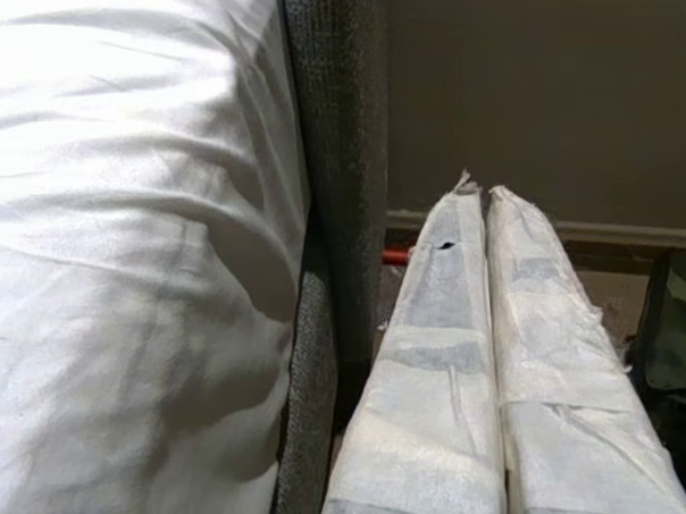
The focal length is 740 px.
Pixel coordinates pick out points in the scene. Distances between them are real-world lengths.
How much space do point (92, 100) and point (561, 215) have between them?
702 mm

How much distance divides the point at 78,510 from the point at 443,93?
648mm

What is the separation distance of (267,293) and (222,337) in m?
0.086

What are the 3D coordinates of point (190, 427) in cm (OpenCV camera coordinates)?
(-6.3, 7.1, 31.3)

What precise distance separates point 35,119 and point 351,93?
0.730ft

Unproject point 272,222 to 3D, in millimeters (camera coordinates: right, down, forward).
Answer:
(-42, -20, 436)

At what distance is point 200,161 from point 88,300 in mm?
91

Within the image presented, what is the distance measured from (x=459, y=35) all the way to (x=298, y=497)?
0.474 m

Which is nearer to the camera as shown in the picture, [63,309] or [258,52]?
[63,309]

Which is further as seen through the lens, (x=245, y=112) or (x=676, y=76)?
(x=676, y=76)

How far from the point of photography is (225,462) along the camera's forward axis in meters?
0.358

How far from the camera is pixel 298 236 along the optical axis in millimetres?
511

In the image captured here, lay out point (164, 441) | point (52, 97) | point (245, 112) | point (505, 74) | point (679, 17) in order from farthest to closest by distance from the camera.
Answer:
point (505, 74)
point (679, 17)
point (245, 112)
point (52, 97)
point (164, 441)

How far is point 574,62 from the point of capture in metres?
0.743

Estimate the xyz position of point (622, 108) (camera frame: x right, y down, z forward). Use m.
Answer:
(0.303, -0.162, 0.776)

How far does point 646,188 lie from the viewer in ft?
2.799

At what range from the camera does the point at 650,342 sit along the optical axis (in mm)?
681

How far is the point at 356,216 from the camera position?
57.4 cm

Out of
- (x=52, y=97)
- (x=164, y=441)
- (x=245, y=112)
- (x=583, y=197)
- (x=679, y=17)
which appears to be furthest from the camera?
(x=583, y=197)

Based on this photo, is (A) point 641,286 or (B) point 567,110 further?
(A) point 641,286

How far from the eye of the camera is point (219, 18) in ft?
1.200

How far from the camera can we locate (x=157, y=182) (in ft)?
0.995

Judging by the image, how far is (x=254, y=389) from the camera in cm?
39.3
